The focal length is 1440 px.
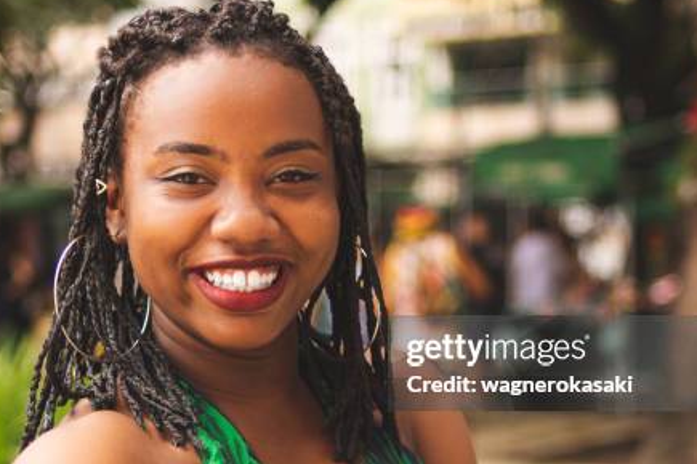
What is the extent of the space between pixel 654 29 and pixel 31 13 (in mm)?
8274

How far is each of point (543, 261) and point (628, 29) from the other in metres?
2.90

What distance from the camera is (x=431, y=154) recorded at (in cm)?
1726

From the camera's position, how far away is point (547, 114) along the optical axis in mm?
30073

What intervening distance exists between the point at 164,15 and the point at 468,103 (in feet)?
114

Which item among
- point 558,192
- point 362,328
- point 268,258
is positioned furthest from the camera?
point 558,192

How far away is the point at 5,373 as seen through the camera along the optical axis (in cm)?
637

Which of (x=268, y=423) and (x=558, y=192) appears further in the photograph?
(x=558, y=192)

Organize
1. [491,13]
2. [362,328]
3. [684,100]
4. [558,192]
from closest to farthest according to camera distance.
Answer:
[362,328]
[558,192]
[684,100]
[491,13]

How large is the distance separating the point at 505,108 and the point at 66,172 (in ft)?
54.1

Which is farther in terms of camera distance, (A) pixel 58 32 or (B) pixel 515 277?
(A) pixel 58 32

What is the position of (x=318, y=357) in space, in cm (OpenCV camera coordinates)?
(-4, 15, 177)

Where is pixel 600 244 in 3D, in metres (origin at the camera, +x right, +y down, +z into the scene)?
(3.56, 0.17, 20.60)

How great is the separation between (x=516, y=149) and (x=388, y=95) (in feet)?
67.0

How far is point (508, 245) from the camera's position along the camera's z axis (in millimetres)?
15669

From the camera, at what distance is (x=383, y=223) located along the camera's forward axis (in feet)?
55.7

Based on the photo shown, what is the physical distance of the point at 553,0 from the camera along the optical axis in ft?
46.1

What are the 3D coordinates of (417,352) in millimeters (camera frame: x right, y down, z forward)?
(98, 171, 2047)

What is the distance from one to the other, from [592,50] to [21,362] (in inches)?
391

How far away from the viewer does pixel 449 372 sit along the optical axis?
6.87ft

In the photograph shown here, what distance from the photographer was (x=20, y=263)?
37.1 ft

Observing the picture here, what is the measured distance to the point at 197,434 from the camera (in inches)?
57.7

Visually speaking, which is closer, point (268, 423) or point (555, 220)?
point (268, 423)
